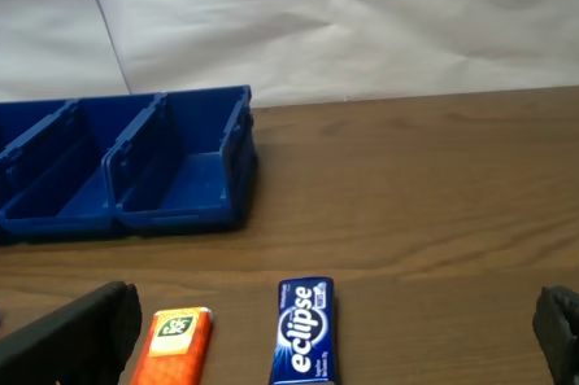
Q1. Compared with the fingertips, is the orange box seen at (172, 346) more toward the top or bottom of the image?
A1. Bottom.

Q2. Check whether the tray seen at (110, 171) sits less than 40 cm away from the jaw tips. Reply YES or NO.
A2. YES.

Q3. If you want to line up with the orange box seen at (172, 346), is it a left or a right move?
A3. Left.

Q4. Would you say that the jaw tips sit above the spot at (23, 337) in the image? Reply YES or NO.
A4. YES.

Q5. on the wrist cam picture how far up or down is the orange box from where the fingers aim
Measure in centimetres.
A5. 15.7 cm down.

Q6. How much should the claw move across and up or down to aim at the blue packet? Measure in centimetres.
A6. 2.6 cm left / 14.6 cm down.

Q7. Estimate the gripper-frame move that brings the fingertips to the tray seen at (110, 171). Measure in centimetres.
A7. 19.6 cm left / 10.4 cm down / 22.6 cm forward.

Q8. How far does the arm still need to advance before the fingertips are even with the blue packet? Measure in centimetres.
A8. 10.4 cm.

